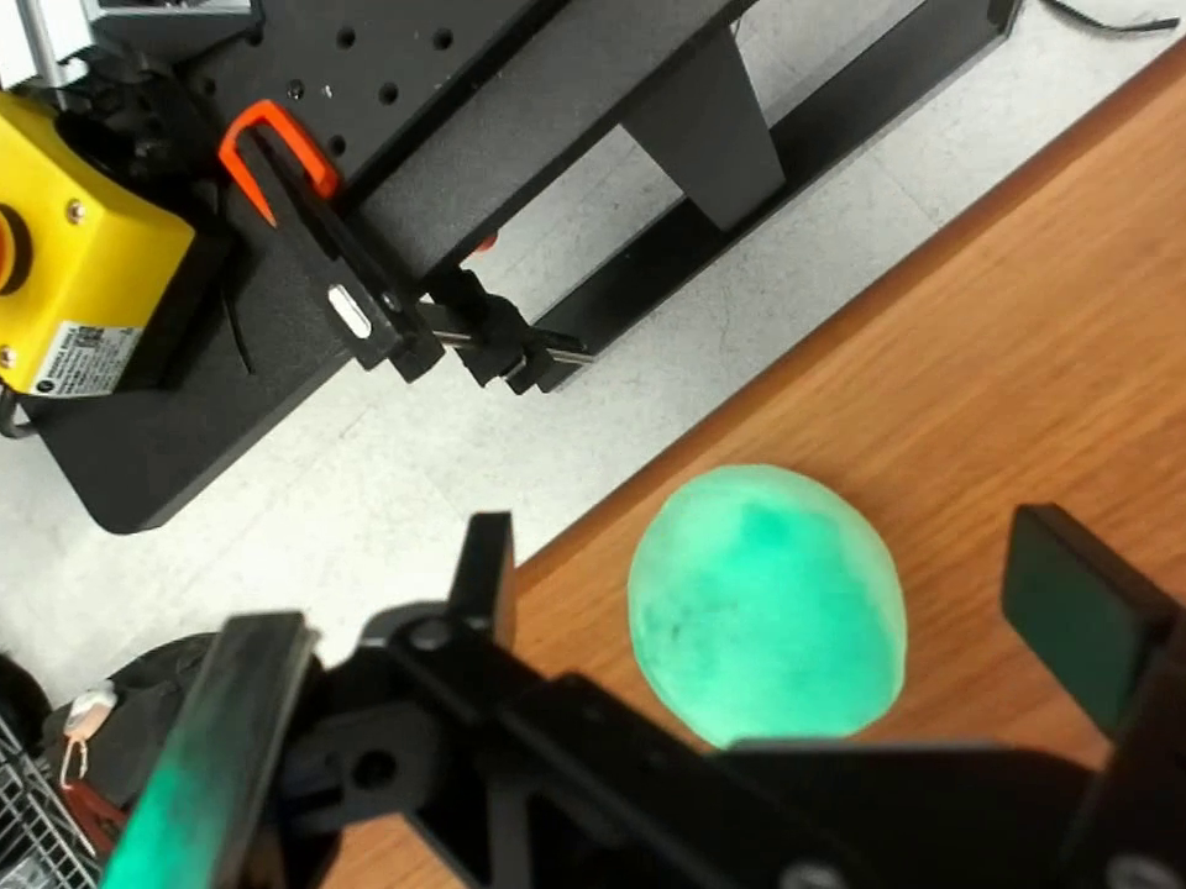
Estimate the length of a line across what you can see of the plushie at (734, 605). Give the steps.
Physical size ≈ 6.9 cm
Opposite edges: (627, 615), (902, 591)
Apparent size = sqrt((902 - 627)^2 + (615 - 591)^2) = 276 px
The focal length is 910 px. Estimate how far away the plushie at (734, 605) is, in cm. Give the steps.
Depth = focal length * physical size / apparent size = 910 * 6.9 / 276 = 22.8 cm
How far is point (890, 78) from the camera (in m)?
0.988
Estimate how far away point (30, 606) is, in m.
1.309
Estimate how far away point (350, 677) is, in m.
0.114
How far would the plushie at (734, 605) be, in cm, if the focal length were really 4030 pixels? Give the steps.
Depth = focal length * physical size / apparent size = 4030 * 6.9 / 276 = 100.8 cm
